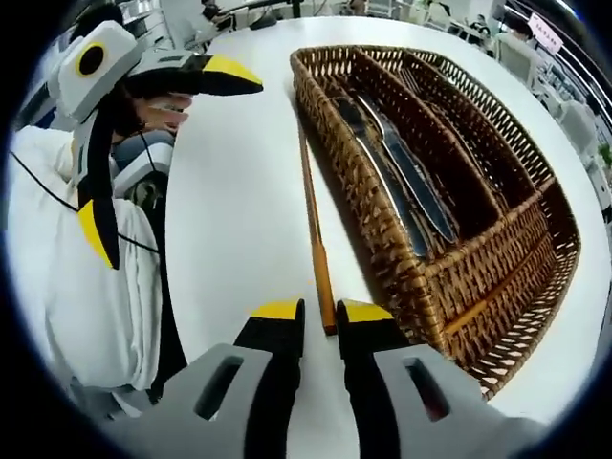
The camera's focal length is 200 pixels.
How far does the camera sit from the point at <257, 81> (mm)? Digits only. 107
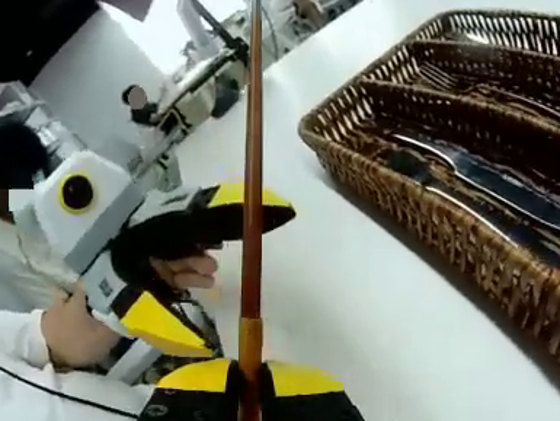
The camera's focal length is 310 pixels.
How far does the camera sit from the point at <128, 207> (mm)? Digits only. 193
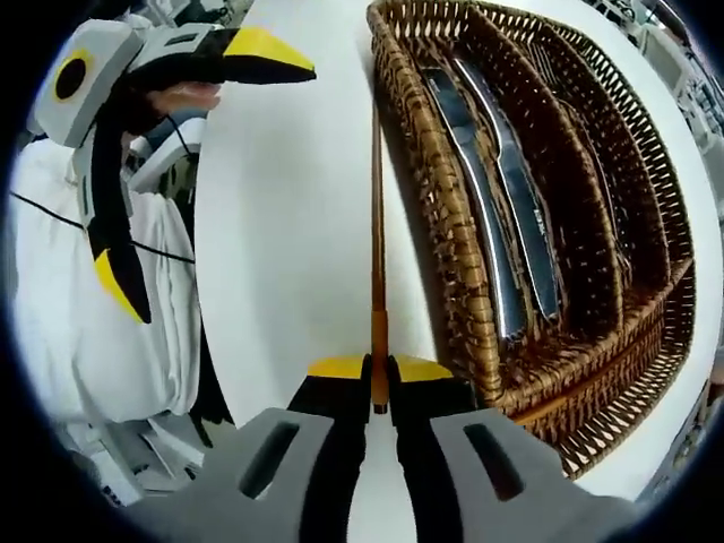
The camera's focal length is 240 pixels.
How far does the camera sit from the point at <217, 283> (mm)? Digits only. 135
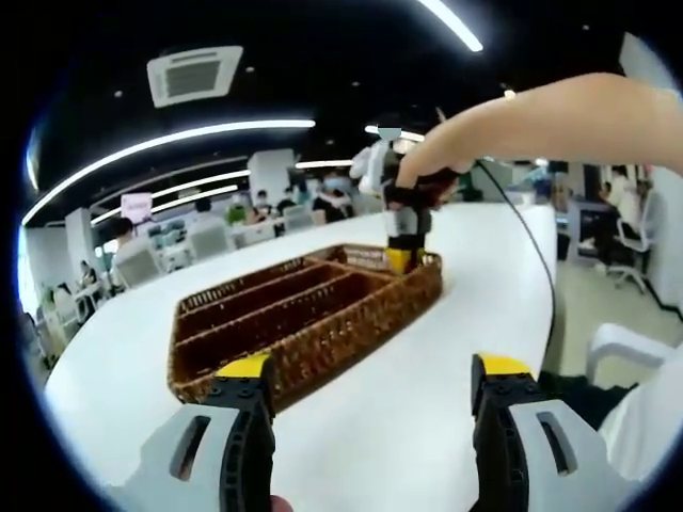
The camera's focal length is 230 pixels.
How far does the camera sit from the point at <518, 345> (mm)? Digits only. 171
